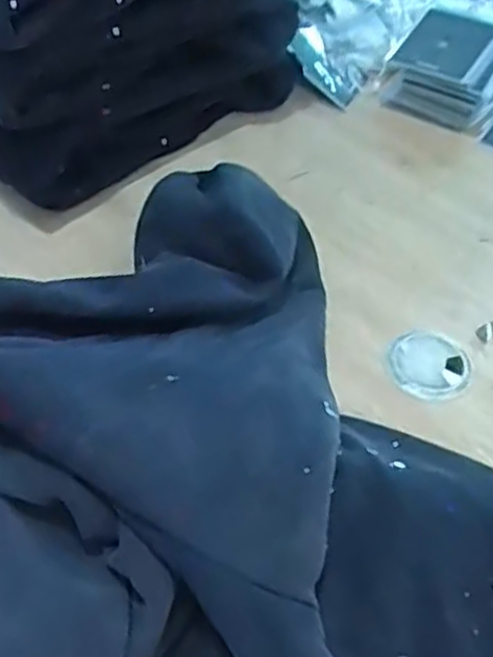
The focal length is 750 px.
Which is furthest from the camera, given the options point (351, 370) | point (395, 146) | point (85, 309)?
point (395, 146)

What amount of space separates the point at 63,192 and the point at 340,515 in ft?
1.260

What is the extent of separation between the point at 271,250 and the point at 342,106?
29.4 cm

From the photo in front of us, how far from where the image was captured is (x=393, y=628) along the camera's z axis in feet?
1.226

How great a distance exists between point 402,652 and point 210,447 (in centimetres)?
14.2

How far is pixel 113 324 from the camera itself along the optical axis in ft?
1.590

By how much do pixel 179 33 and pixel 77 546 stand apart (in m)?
0.441

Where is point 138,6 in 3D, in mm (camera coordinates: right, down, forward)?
(-83, -247, 577)

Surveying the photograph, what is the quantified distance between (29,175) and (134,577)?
0.376 m

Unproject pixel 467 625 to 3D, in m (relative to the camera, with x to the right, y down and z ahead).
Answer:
(0.113, 0.152, 0.376)

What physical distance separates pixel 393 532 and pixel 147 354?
182 millimetres

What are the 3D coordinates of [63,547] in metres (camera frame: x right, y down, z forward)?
(-0.090, 0.107, 0.369)

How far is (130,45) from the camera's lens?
1.977ft

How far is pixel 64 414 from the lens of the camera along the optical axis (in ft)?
1.244

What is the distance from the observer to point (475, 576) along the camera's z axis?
0.380 meters

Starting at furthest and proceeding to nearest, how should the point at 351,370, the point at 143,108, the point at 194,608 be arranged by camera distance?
1. the point at 143,108
2. the point at 351,370
3. the point at 194,608

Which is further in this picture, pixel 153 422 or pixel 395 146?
pixel 395 146

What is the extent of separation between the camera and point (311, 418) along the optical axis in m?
0.432

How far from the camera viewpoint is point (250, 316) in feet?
1.736

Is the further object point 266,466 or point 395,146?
point 395,146

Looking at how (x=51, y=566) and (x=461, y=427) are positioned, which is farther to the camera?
(x=461, y=427)

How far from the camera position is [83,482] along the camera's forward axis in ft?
1.198

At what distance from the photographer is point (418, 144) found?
2.443 feet
